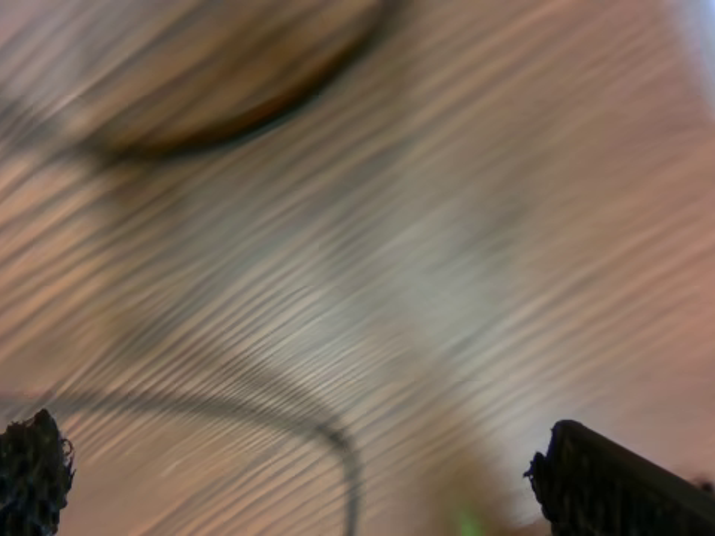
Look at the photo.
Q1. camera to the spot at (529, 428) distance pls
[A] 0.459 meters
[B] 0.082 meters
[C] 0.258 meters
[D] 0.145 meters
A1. [C] 0.258 meters

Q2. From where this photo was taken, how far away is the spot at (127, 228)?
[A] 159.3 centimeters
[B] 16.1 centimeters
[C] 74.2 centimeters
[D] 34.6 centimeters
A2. [B] 16.1 centimeters

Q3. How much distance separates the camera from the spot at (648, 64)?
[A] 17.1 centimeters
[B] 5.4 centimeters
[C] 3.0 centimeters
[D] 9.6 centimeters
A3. [A] 17.1 centimeters

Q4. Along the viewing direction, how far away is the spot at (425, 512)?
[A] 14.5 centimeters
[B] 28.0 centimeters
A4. [B] 28.0 centimeters

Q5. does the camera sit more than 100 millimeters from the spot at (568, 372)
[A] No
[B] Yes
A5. [B] Yes

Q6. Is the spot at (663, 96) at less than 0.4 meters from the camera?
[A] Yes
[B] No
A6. [A] Yes

